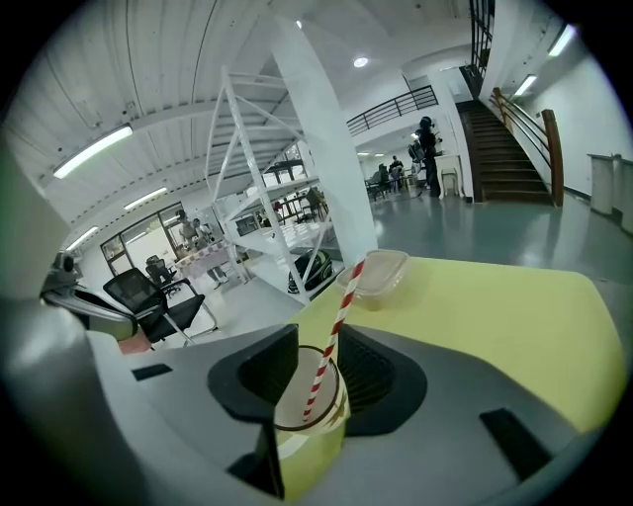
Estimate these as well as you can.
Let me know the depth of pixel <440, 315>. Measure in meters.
0.2
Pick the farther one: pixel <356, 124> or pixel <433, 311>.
pixel <356, 124>
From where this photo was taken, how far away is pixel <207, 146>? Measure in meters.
2.5
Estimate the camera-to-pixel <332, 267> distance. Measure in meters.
1.5
